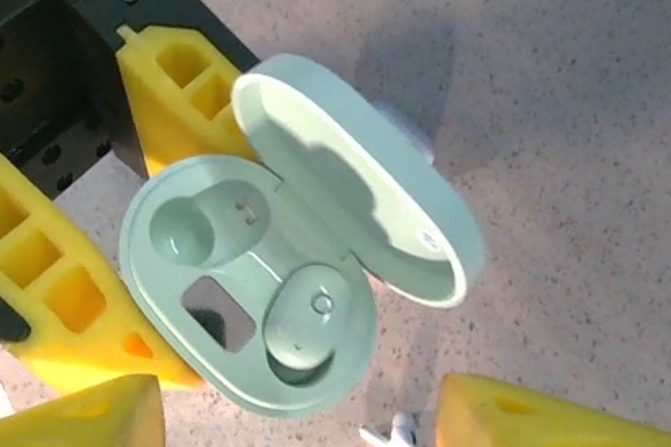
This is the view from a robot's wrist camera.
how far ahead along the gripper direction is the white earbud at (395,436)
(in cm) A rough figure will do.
around 18 centimeters

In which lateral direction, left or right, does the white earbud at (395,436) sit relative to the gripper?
right

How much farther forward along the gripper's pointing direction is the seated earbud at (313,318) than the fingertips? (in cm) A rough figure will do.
around 3 centimeters

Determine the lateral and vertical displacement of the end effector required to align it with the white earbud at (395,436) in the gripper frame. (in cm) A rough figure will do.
right 5 centimeters / down 21 centimeters

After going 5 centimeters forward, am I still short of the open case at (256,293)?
no

